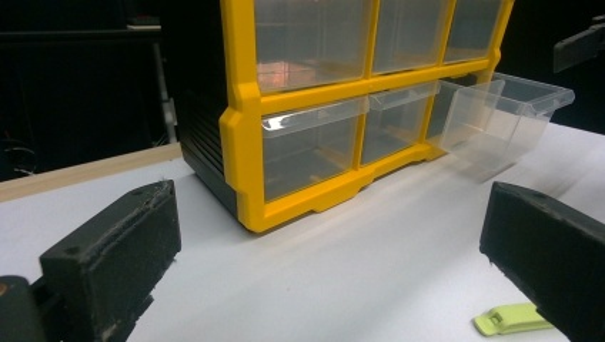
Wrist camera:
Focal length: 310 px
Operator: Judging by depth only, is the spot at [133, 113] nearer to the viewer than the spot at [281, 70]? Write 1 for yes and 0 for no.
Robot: 0
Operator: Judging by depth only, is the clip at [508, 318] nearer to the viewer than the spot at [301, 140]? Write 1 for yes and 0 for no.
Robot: 1
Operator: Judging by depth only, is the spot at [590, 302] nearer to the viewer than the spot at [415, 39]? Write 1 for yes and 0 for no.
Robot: 1
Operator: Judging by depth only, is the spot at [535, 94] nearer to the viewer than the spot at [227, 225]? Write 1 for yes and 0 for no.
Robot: 0
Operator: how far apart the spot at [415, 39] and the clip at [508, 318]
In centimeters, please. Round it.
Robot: 25 cm.
